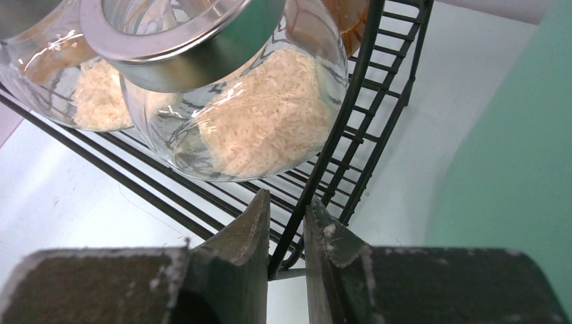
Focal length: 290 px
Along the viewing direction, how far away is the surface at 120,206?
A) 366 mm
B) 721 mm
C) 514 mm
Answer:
A)
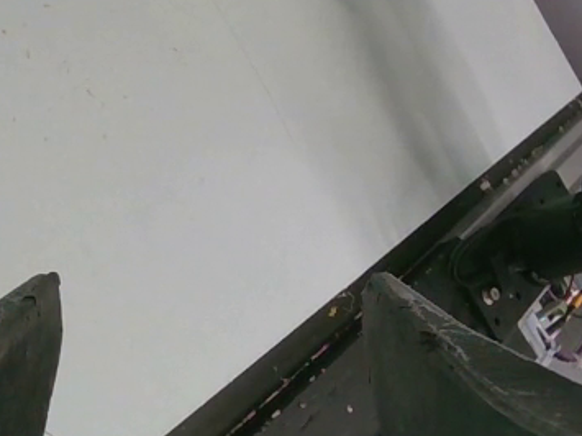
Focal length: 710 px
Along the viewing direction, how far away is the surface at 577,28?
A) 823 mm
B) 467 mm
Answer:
A)
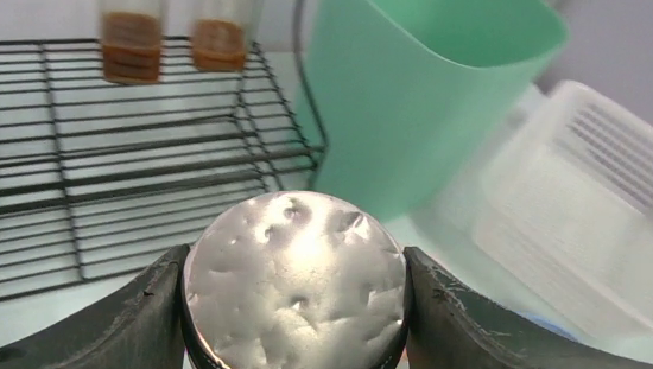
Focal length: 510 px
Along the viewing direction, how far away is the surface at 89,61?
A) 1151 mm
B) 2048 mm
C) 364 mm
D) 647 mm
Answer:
D)
